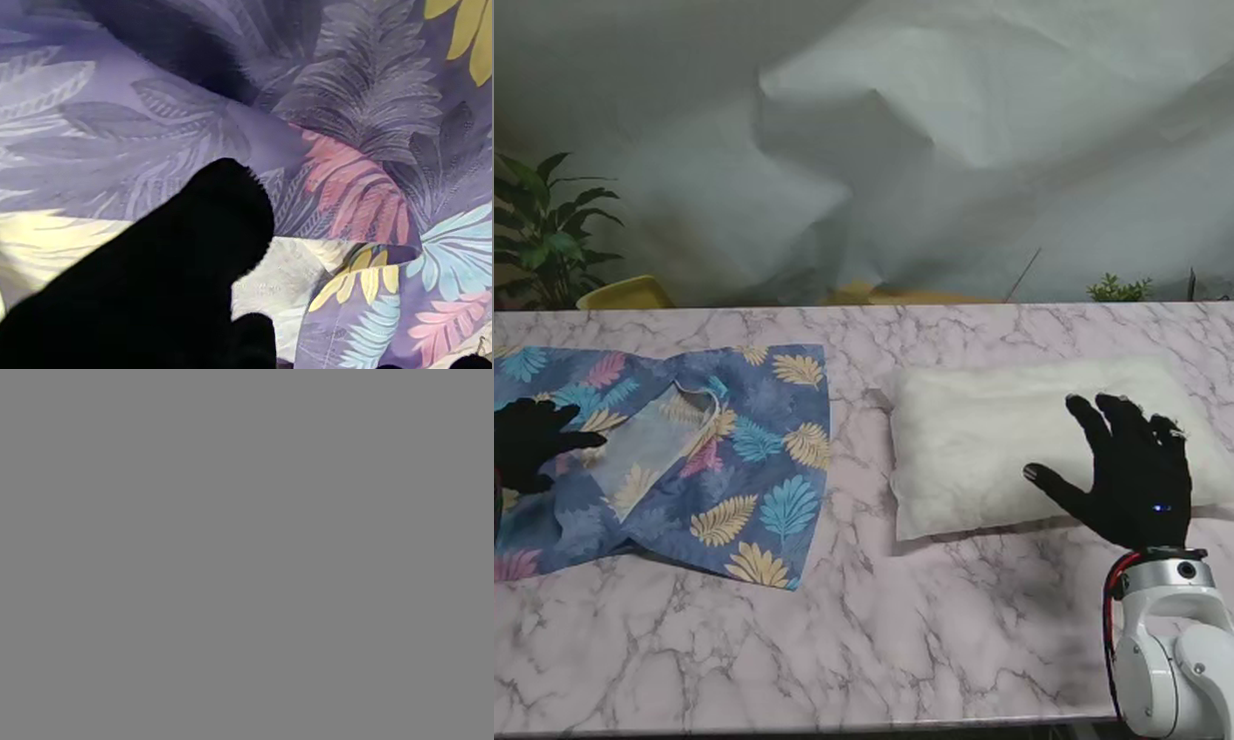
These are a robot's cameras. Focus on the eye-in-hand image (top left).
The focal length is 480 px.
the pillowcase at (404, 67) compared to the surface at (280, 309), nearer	the pillowcase at (404, 67)
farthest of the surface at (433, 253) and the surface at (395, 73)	the surface at (433, 253)
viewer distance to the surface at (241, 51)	151 millimeters
